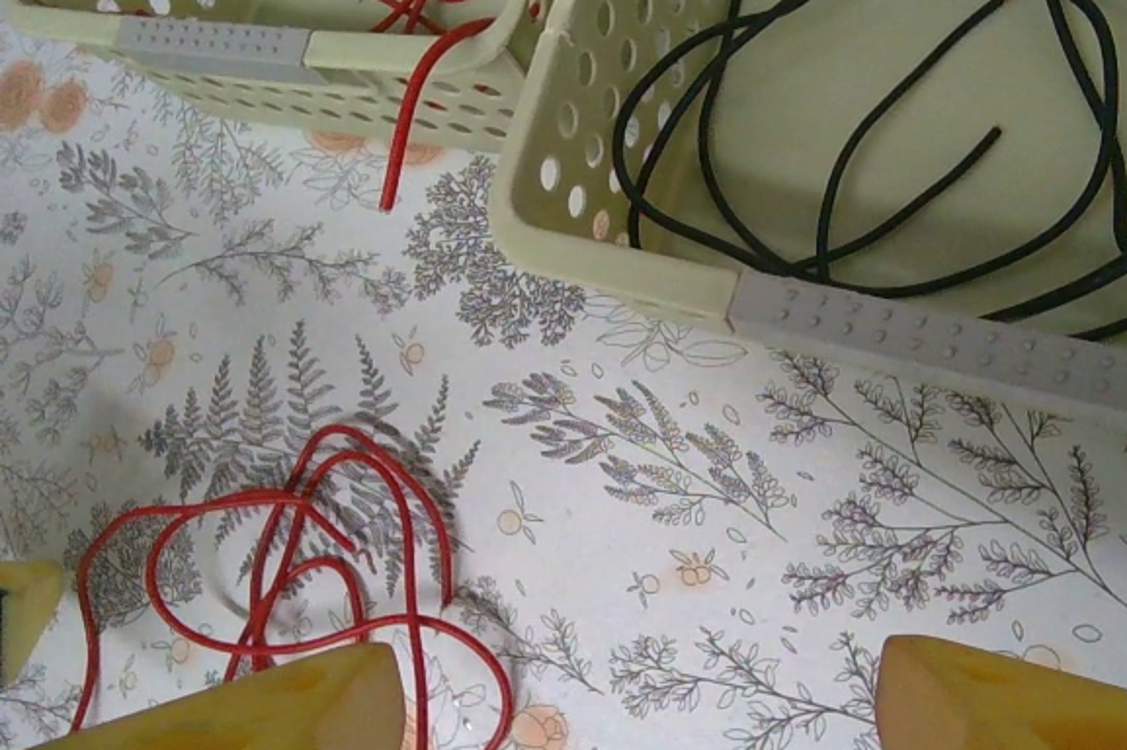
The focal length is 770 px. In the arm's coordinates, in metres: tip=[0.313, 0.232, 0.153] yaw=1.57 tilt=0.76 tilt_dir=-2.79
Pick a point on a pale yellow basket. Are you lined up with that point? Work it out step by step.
Pale yellow basket: at (198, 2)
Where the gripper would land, going straight down: (785, 628)
Gap right in the image: about -0.222 m
Gap up in the image: about 0.252 m
Image right, in the arm's axes = (cos(yaw), sin(yaw)) = (cos(1.57), sin(1.57)) = (0.001, 1.000)
Image up, in the arm's axes = (-sin(yaw), cos(yaw)) = (-1.000, 0.001)
Move = gap right * image right + gap up * image up = -0.222 * (0.001, 1.000) + 0.252 * (-1.000, 0.001) = (-0.252, -0.222) m
Target = tip + move = (0.313, 0.232) + (-0.252, -0.222) = (0.061, 0.010) m
Length of the move = sqrt((-0.252)^2 + (-0.222)^2) = 0.336 m
Lined up (within 0.02 m)? 0.336 >= 0.02, so no
